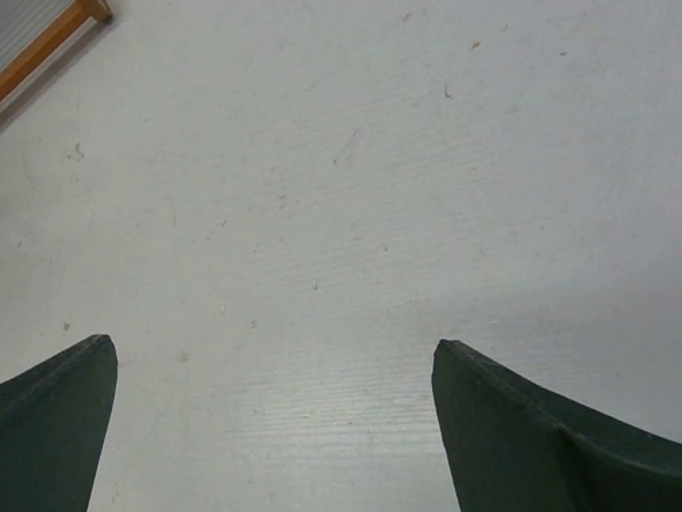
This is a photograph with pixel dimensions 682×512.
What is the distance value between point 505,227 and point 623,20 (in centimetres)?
11.1

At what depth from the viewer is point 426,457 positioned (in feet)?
0.806

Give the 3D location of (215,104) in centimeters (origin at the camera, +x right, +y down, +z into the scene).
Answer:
(-7.8, -9.4, 36.1)

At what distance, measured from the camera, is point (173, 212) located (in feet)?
1.127

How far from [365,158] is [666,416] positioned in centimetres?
17.4

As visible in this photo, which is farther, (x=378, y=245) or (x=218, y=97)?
(x=218, y=97)

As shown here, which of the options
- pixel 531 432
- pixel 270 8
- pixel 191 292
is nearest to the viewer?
pixel 531 432

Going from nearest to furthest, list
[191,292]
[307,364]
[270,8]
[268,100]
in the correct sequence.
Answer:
[307,364] → [191,292] → [268,100] → [270,8]

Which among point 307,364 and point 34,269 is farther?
point 34,269

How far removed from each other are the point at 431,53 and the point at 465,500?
24.9cm

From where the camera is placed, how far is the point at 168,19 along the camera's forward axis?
0.407m

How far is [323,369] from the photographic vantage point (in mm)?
275

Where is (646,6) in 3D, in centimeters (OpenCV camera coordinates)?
(13.7, -11.3, 28.1)

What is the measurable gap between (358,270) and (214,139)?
0.132 meters

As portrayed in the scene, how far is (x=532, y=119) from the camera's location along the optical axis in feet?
0.924

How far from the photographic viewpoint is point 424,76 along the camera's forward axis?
12.27 inches

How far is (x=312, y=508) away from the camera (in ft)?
0.834

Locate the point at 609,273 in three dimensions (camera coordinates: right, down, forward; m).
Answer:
(0.107, 0.007, 0.246)

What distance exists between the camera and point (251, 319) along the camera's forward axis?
0.298 metres

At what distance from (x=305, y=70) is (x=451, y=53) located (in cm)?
8.4

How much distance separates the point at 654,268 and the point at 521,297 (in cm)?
5.0

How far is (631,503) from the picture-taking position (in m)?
0.067

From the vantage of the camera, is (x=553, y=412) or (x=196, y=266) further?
(x=196, y=266)
